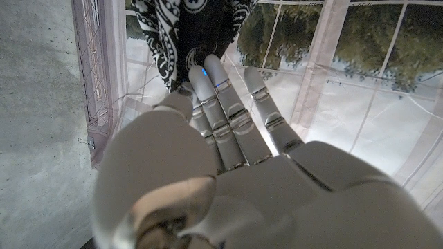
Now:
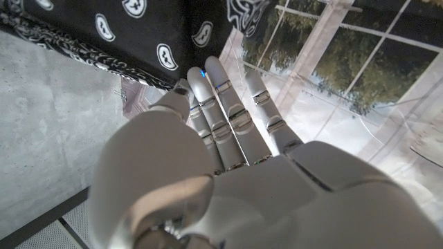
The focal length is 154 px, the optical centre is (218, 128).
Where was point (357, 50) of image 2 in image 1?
[380, 24]
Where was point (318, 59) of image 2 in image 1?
[336, 43]
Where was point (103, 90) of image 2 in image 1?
[62, 142]
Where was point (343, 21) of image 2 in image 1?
[352, 0]
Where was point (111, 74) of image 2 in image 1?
[74, 120]
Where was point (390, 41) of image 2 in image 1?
[414, 6]
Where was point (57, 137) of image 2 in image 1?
out of view
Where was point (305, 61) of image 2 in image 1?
[321, 49]
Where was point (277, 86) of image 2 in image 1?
[294, 82]
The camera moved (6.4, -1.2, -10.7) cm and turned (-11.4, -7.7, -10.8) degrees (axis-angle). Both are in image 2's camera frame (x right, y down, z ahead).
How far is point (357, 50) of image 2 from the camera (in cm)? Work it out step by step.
In image 1: (380, 24)
Lens distortion: small, but non-square pixels can throw off triangulation
Depth by eye ≈ 29.3 cm
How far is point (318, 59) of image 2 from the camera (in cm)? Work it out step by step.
In image 1: (336, 43)
Lens distortion: small, but non-square pixels can throw off triangulation
Depth by eye ≈ 32.5 cm
